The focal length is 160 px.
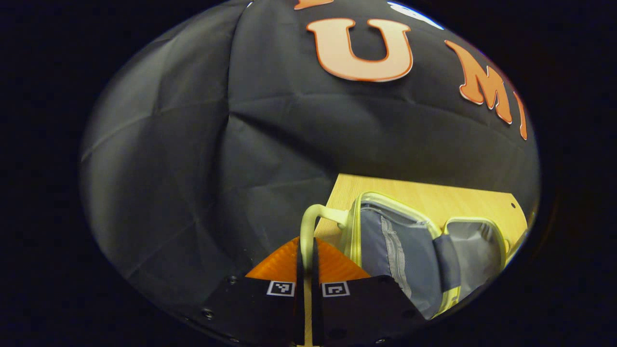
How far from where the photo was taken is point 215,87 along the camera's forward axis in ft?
1.335

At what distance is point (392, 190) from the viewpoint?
46.9cm

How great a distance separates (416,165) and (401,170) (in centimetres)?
6.7

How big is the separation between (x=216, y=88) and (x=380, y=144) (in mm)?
659

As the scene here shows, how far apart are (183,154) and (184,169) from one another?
0.057 m

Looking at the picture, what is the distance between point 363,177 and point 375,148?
132 millimetres

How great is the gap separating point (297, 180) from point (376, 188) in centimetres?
29.9

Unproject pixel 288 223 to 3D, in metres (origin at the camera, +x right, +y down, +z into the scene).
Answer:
(-0.075, 0.207, 0.567)

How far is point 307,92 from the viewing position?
457 millimetres

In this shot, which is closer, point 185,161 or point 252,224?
point 185,161

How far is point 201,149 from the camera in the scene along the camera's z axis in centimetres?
44.3

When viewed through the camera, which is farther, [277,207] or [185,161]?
[277,207]

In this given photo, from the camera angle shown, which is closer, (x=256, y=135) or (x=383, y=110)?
(x=383, y=110)

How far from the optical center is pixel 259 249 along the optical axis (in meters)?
0.541

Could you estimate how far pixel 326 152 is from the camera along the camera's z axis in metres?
0.583

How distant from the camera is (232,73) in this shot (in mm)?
448

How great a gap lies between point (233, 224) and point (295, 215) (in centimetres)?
25.5

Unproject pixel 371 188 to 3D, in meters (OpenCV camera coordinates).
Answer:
(0.214, 0.045, 0.479)

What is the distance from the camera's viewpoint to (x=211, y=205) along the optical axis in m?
0.498

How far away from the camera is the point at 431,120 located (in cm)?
36.7

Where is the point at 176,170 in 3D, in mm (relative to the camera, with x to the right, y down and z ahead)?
(-429, -21, 368)
